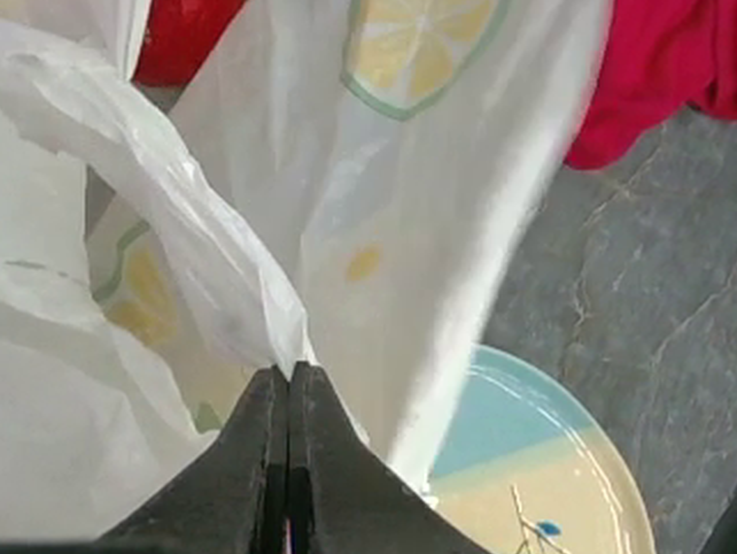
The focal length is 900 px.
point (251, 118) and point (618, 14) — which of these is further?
point (618, 14)

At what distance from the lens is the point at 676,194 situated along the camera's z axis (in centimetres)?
47.4

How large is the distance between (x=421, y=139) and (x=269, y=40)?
6.8cm

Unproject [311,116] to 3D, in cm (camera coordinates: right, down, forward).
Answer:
(-1.9, -5.2, 29.0)

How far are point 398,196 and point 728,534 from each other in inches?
11.20

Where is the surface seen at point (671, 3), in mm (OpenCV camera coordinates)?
(153, -139, 468)

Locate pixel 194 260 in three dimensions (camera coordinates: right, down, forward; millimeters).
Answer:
(-30, -3, 152)

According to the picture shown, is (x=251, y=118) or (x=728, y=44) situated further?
(x=728, y=44)

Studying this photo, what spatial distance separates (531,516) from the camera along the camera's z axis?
0.401 meters

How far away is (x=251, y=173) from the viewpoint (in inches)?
11.73

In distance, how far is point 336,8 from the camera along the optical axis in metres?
0.290

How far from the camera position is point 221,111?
0.313 metres

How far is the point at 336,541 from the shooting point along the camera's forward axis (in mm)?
80

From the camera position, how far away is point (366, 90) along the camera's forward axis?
28.2 cm

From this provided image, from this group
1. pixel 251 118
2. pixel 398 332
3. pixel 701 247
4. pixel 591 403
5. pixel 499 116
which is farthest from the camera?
pixel 701 247

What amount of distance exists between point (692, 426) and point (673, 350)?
3.8 cm

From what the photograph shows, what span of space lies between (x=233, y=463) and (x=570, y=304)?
14.05 inches

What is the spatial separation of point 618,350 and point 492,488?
9.9 cm

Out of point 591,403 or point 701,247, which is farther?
point 701,247

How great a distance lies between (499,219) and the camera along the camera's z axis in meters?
0.255

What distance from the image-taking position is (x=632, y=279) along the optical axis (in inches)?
17.89

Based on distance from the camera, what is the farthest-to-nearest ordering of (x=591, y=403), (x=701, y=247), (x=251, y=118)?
(x=701, y=247)
(x=591, y=403)
(x=251, y=118)
